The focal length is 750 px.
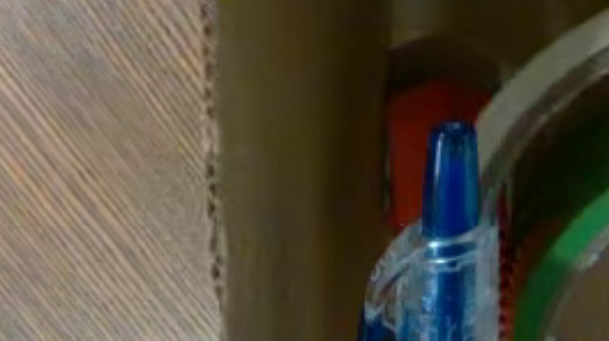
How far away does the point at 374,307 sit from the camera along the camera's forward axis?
0.282 ft

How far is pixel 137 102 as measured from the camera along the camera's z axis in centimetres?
18.5

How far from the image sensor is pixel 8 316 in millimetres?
214

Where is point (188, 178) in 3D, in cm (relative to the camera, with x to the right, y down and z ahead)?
(-2.7, 0.2, 18.7)

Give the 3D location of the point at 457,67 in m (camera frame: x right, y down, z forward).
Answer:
(0.033, -0.022, 0.157)

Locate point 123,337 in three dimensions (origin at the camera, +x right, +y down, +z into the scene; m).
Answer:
(-0.046, 0.044, 0.206)

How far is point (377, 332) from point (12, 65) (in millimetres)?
137

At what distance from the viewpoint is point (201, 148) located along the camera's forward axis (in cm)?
18.4

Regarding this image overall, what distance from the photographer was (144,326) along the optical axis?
0.203 metres

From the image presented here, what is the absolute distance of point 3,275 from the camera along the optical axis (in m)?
0.210

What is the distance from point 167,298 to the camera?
0.652 feet

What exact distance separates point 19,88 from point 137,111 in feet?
0.097

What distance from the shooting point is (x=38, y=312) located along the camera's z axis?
21.0 cm

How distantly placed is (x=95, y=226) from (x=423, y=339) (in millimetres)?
134

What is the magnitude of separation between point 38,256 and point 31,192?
0.058 feet

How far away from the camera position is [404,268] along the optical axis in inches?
3.23
